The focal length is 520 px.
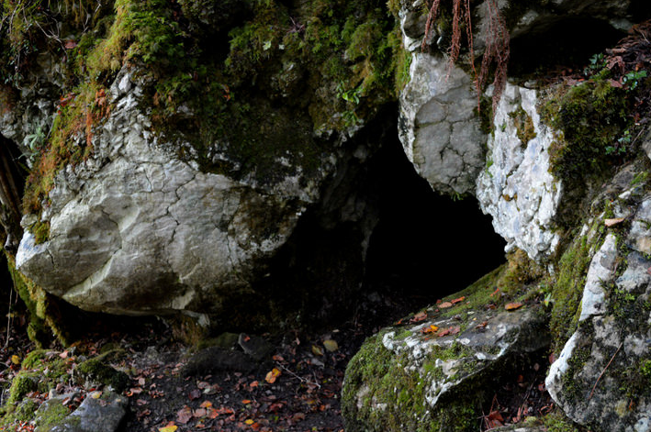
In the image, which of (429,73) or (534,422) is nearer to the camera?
(534,422)

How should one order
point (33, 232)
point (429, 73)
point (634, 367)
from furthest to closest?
point (33, 232) > point (429, 73) > point (634, 367)

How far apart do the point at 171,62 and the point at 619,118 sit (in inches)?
169

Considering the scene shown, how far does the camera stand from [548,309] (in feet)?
12.6

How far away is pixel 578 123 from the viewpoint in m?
3.81

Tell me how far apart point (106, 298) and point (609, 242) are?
16.6 ft

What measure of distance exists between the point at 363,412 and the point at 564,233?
2326mm

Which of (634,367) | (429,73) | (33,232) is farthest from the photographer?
(33,232)

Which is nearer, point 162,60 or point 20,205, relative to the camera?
point 162,60

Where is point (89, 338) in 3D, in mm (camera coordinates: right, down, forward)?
(-3015, 1575, 6743)

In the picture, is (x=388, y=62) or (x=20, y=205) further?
(x=20, y=205)

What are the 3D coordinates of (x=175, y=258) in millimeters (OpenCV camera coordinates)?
(-1600, 452, 5607)

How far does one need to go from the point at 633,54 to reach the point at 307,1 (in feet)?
11.5

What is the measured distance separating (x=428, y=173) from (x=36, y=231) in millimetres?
4341

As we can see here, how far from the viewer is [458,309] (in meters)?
4.67

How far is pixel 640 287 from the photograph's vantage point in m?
3.04

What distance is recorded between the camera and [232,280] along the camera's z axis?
18.9ft

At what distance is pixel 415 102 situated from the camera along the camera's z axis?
4.95m

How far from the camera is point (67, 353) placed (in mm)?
6513

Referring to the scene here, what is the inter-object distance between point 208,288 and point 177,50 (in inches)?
102

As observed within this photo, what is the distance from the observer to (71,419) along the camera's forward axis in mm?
5179

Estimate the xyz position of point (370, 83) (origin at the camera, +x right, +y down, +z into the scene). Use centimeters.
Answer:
(48, -139, 540)

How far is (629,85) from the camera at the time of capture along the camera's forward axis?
363 cm
